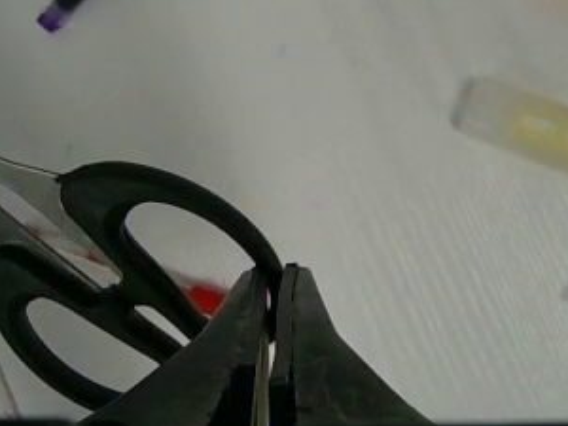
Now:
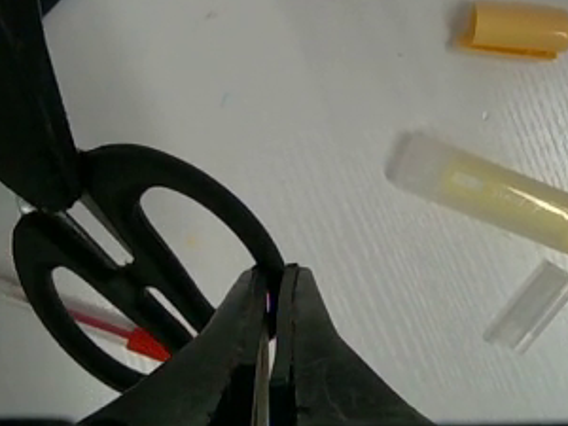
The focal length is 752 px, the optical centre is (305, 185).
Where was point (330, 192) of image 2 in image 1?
[392, 142]
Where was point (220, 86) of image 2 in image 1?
[278, 36]
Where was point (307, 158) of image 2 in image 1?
[368, 107]
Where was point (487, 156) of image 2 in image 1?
[560, 99]
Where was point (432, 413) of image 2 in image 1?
[506, 377]
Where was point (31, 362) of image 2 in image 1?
hidden
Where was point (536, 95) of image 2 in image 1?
out of view
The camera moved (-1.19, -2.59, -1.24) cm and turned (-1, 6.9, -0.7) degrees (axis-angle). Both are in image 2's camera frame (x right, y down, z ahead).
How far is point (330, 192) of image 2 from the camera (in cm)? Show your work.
In image 1: (392, 142)
Lens distortion: small
With the camera's turn undone = (392, 142) rotated by (1, -6.9, 0.7) degrees = (302, 130)
Parallax in y = 130 − 192 = -62 px
Pixels from centre = 130 − 185 = -55 px
Depth = (focal length × move down − pixels from centre × move ahead) / parallax = (752 × (-2.59) − (-55) × (-1.24)) / (-62) = (-1947.68 − 68.2) / (-62) = -2015.88 / (-62) = 32.5 cm
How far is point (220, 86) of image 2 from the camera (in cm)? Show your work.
In image 1: (278, 36)
Lens distortion: small
With the camera's turn undone = (278, 36) rotated by (1, -6.9, 0.7) degrees = (188, 20)
Parallax in y = 20 − 86 = -66 px
Pixels from centre = 20 − 185 = -165 px
Depth = (focal length × move down − pixels from centre × move ahead) / parallax = (752 × (-2.59) − (-165) × (-1.24)) / (-66) = (-1947.68 − 204.6) / (-66) = -2152.28 / (-66) = 32.6 cm
